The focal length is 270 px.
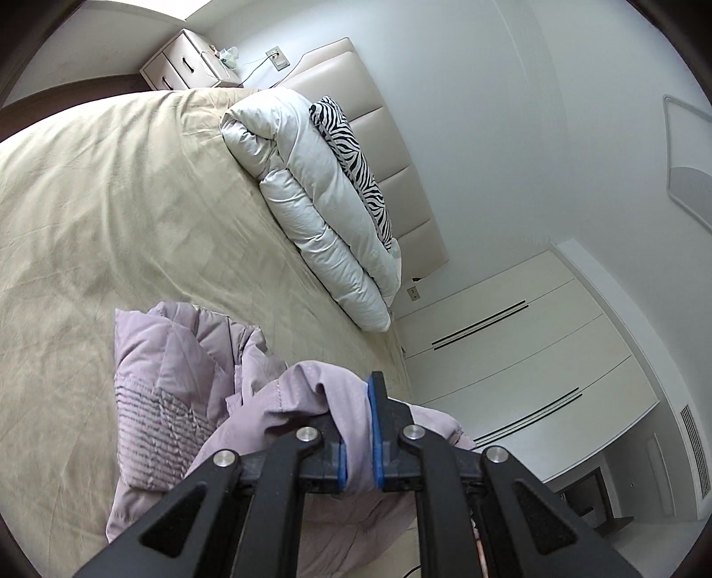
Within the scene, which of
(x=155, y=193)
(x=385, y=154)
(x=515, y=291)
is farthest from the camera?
(x=515, y=291)

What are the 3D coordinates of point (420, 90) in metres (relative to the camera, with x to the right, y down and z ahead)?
(0.394, -1.366, 1.274)

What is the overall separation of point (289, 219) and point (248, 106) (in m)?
0.364

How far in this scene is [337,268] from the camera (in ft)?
2.856

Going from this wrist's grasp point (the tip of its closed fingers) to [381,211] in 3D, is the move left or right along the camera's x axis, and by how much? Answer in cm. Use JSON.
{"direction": "right", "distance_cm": 8.2}

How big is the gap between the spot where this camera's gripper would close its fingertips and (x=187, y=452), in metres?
0.162

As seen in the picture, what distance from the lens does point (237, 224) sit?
527 mm

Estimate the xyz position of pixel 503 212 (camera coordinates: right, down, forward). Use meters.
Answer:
(1.221, -0.799, 1.946)

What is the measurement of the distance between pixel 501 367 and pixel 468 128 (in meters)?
1.785

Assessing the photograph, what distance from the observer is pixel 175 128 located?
0.379 meters

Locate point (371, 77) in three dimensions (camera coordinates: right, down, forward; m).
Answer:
(0.084, -1.362, 1.181)

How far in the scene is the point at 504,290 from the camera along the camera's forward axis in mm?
2270

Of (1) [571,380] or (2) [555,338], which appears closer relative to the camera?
(1) [571,380]

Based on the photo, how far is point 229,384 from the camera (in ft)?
0.860

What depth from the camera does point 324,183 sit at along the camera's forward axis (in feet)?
2.370

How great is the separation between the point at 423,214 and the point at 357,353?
4.039 feet

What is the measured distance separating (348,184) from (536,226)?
85.53 inches

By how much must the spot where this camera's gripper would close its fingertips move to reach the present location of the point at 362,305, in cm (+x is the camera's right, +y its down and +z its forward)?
(1.9, -4.2, 84.0)

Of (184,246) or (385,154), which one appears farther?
(385,154)

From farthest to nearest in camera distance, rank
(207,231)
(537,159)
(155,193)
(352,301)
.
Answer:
(537,159), (352,301), (207,231), (155,193)

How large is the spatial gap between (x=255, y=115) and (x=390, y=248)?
2.173ft

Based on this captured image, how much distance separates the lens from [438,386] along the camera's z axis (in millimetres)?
2059

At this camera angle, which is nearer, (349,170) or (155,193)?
(155,193)

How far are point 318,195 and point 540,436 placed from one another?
1937 millimetres

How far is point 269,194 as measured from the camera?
27.99 inches

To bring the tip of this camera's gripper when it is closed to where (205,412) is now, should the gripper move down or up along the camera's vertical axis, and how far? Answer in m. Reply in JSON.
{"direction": "down", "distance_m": 0.064}

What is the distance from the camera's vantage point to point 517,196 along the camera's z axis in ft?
6.078
